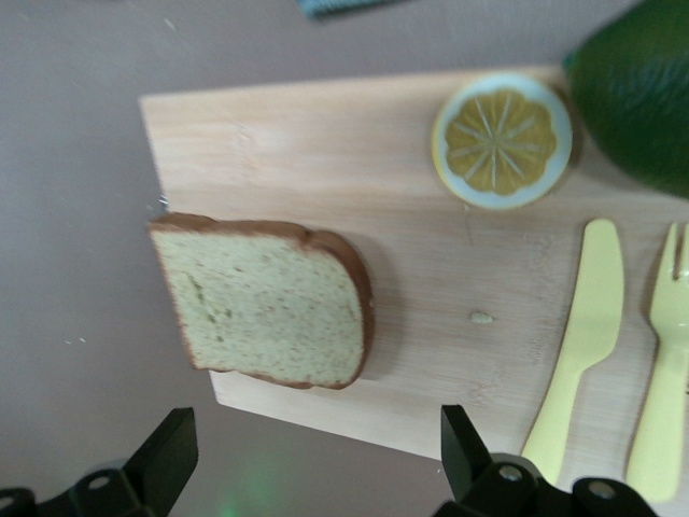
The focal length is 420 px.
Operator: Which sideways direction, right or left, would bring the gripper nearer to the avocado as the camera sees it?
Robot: Right
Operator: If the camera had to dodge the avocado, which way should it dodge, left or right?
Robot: Left
